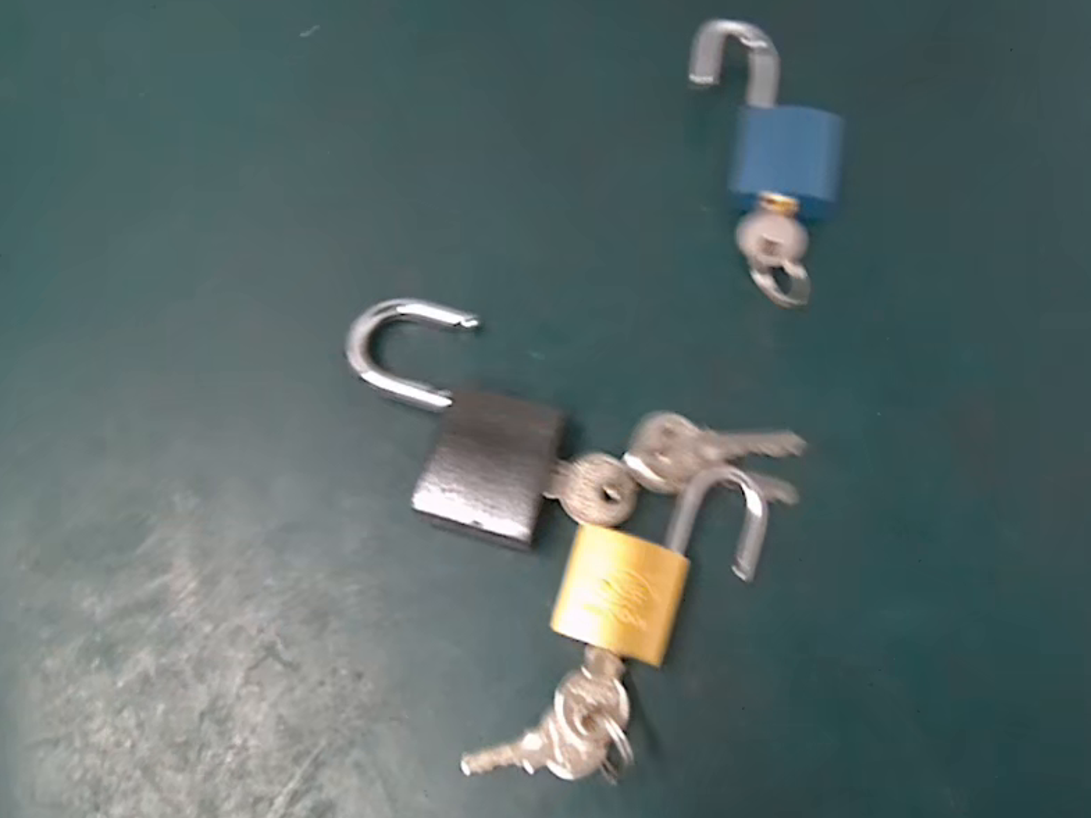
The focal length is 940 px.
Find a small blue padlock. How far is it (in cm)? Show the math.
Location: (787, 136)
Edges: (731, 170), (841, 137)
Span in pixels = sqrt((841 - 731)**2 + (170 - 137)**2) = 115 px
Real span ~ 2.9 cm
Depth = focal length * real span / span in pixels = 940 * 2.9 / 115 = 23.7 cm
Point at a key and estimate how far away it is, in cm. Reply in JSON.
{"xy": [676, 449], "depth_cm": 22.6}
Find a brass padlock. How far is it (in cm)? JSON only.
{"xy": [628, 575], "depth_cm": 20.9}
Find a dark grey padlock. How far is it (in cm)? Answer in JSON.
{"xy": [489, 465], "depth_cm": 22.2}
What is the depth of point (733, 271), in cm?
24.0
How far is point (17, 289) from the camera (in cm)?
24.5
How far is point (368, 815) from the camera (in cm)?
20.6
